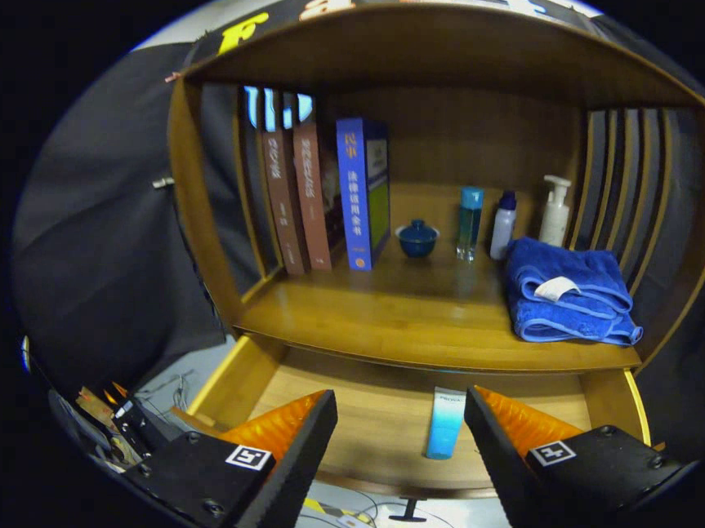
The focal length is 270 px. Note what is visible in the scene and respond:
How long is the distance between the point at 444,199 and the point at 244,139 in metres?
0.372

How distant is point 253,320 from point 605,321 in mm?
434

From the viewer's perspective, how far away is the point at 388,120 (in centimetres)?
44.2

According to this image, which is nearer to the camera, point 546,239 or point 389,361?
point 389,361

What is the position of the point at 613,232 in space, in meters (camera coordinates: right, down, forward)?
(0.372, -0.065, 0.248)

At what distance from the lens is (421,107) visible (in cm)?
40.7

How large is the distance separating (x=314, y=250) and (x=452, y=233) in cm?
27.3

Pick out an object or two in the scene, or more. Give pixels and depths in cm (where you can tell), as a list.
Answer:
- white bottle (501, 224): 38.7 cm
- small blue lidded cup (417, 239): 42.7 cm
- countertop (395, 310): 33.0 cm
- slim light-blue tube (444, 423)
- folded blue towel (567, 299): 21.6 cm
- teal bottle (468, 221): 40.1 cm

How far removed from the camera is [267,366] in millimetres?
345

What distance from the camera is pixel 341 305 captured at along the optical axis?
350mm

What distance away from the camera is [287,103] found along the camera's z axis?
0.374 m

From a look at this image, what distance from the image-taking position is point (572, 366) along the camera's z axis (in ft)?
0.614

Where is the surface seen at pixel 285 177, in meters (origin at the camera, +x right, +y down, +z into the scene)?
(-0.099, -0.141, 0.358)

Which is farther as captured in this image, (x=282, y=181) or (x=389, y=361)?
(x=282, y=181)

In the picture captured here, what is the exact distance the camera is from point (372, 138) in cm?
36.3

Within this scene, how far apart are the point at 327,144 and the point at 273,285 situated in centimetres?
25.7

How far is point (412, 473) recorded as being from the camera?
0.634ft

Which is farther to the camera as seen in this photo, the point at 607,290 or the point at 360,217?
the point at 360,217
